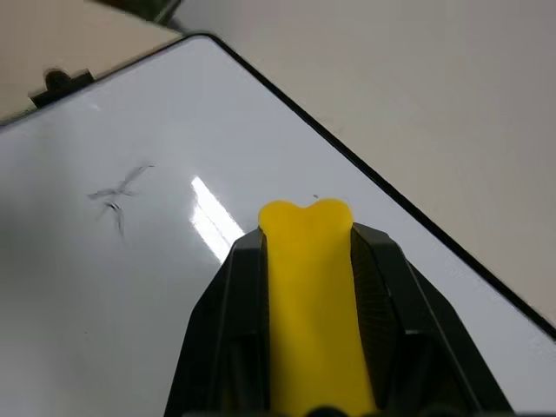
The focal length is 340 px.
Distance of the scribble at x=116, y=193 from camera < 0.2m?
Yes
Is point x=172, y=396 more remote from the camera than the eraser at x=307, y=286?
No
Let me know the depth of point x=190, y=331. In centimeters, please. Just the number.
6.3
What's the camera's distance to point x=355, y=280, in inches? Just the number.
3.5
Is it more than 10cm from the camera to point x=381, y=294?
No
